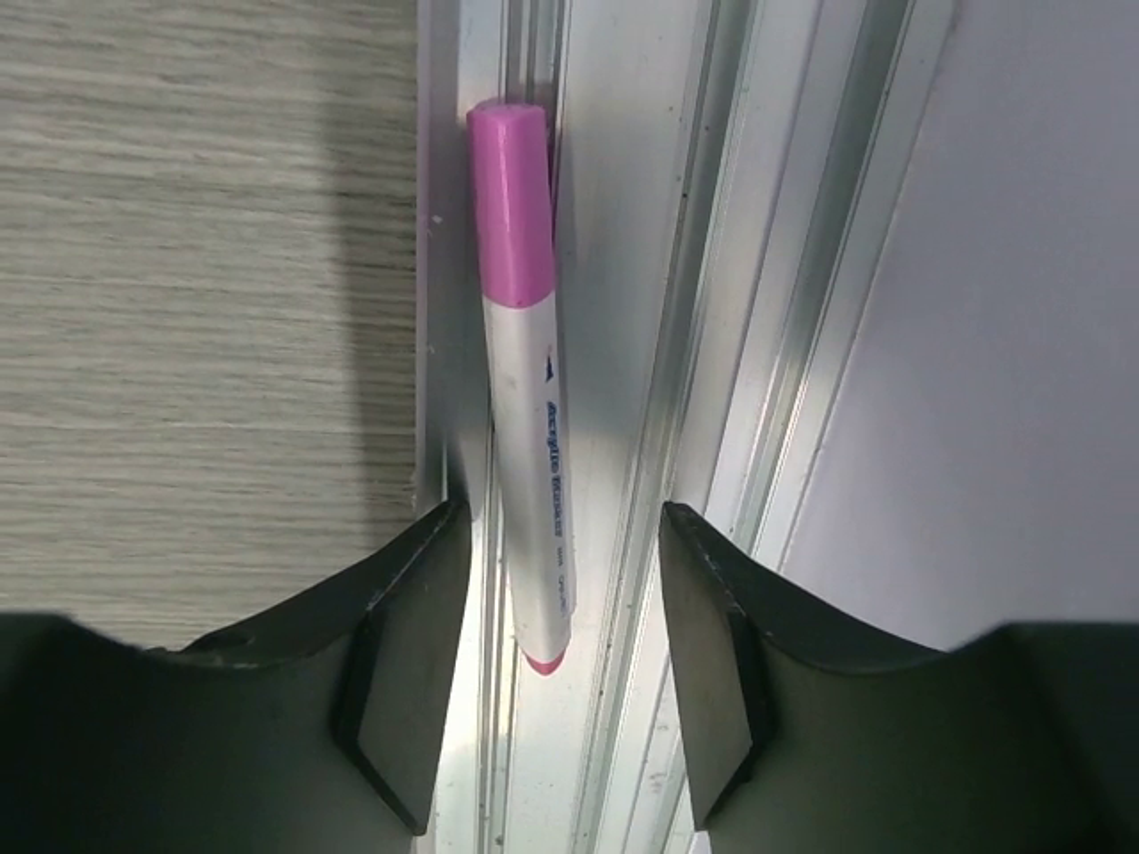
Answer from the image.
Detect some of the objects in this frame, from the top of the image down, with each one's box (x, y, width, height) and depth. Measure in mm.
1. white sliding door track: [418, 0, 529, 854], 118 mm
2. pink and white marker: [466, 103, 109, 571], 105 mm

